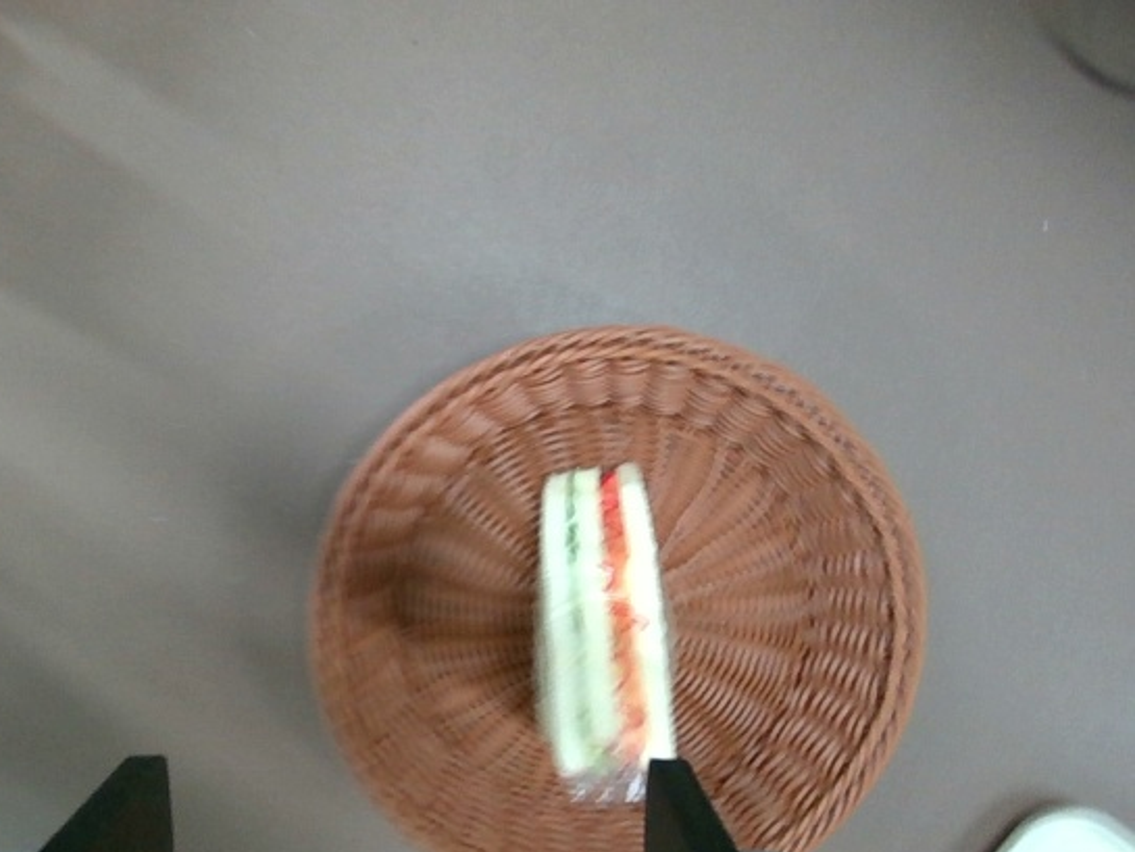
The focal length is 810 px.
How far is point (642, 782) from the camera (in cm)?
32.2
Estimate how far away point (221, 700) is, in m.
0.457
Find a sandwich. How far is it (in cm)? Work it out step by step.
Pixel: (604, 628)
Edge pixels: (590, 469), (610, 802)
Size in pixels = √((610 - 590)² + (802 - 469)²) = 334 px
Real size ≈ 15.7 cm
Distance from the camera = focal length × real size / size in pixels = 810 × 15.7 / 334 = 38.1 cm
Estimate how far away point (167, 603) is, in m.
0.449
